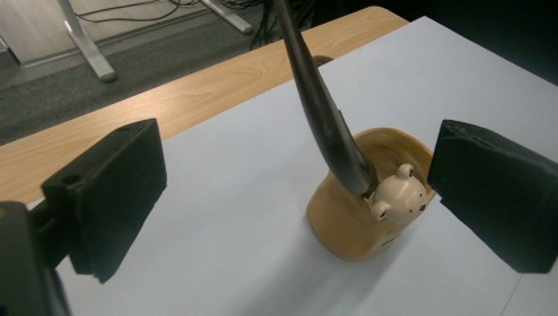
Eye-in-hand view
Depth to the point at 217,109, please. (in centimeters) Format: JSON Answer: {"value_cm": 34.4}
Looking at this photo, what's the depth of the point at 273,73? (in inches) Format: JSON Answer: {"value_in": 15.7}
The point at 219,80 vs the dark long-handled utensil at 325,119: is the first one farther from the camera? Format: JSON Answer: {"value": true}
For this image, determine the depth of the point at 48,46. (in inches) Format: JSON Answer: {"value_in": 52.2}
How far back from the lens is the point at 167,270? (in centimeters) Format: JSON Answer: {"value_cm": 21.1}
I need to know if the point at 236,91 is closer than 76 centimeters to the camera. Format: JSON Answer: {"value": true}
